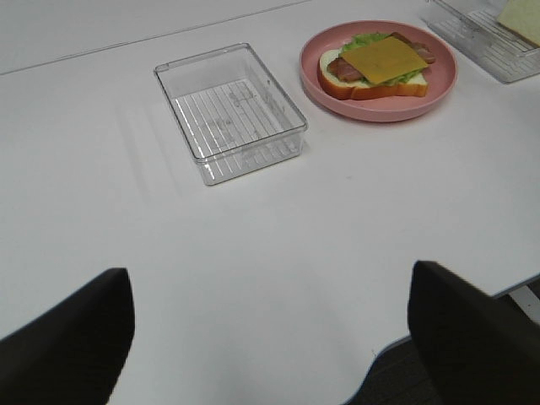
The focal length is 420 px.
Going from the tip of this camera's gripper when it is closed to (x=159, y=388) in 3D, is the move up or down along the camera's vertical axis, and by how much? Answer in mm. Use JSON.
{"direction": "down", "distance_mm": 129}

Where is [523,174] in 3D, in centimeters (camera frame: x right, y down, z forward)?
(28.3, -1.1, 46.7)

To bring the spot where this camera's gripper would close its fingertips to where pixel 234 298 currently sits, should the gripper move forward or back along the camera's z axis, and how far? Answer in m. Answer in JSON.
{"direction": "forward", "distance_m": 0.258}

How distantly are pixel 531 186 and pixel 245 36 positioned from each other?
45.8 centimetres

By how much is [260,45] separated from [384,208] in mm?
350

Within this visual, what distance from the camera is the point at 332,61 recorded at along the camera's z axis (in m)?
0.57

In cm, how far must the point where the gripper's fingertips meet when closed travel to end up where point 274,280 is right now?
27.5

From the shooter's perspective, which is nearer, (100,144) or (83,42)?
(100,144)

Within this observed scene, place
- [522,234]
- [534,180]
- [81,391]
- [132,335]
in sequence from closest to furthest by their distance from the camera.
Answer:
1. [81,391]
2. [132,335]
3. [522,234]
4. [534,180]

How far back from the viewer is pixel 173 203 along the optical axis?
1.488 feet

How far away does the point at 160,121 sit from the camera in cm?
54.3

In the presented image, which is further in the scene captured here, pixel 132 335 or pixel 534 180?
pixel 534 180

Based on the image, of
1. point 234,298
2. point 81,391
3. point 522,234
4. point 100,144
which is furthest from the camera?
point 100,144

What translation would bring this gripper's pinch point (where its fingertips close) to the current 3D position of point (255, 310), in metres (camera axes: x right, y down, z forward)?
(-0.012, 0.081, 0.249)

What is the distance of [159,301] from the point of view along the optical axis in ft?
1.24

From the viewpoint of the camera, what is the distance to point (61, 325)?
8.6cm

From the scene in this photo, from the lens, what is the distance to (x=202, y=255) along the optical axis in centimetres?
40.9

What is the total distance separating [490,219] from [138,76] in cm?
49.2

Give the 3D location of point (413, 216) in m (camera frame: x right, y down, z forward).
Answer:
(0.150, 0.034, 0.433)

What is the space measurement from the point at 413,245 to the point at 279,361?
17.2 cm

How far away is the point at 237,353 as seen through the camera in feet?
1.14

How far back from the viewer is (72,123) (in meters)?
0.55

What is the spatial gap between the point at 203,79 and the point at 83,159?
0.19 meters

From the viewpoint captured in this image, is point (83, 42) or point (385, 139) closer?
point (385, 139)

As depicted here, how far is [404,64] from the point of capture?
21.68 inches

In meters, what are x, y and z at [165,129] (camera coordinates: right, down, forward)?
(-0.131, -0.070, 0.533)

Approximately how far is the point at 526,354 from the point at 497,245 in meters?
0.38
